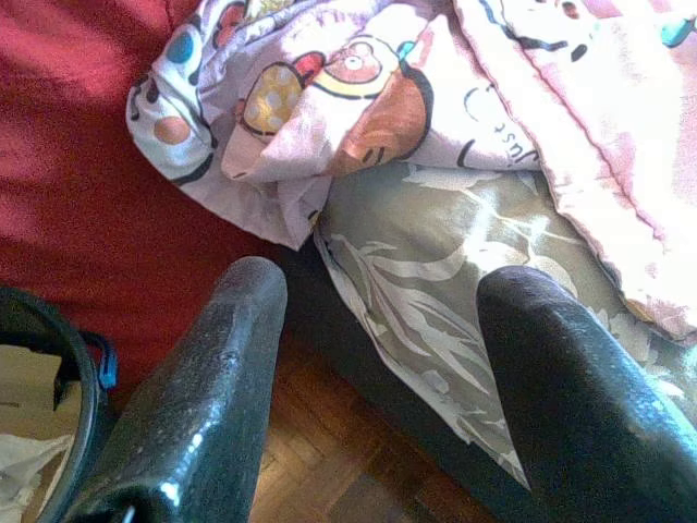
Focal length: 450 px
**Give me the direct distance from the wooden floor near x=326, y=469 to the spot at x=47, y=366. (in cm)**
36.7

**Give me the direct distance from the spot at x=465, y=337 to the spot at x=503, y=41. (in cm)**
26.8

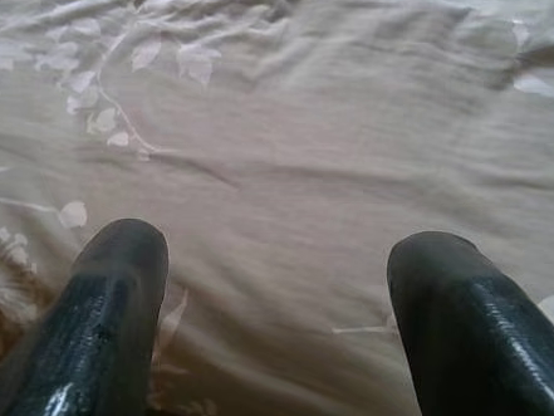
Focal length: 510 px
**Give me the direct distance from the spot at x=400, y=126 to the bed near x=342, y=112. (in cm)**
4.1

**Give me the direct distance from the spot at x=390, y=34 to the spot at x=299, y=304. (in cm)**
21.7

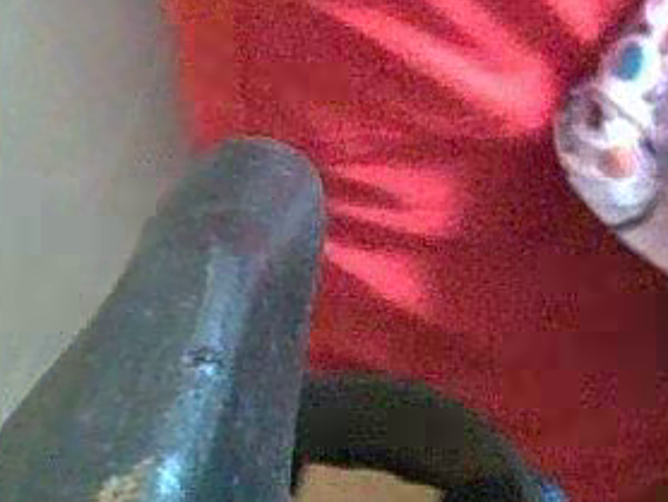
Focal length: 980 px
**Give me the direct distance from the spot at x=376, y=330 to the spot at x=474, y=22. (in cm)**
24.8

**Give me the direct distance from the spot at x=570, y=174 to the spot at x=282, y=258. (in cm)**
59.6

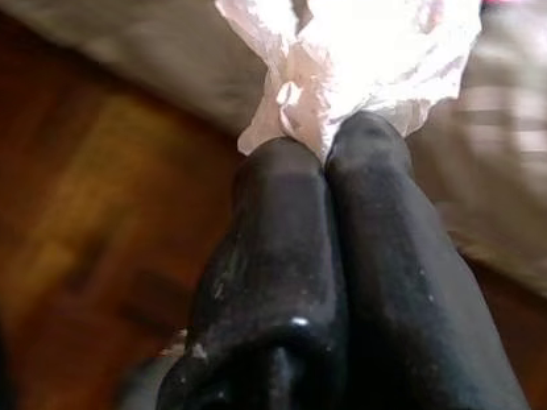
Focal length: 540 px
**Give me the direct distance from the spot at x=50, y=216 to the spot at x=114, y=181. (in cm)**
10.5

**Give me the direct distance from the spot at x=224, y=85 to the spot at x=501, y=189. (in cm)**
19.5

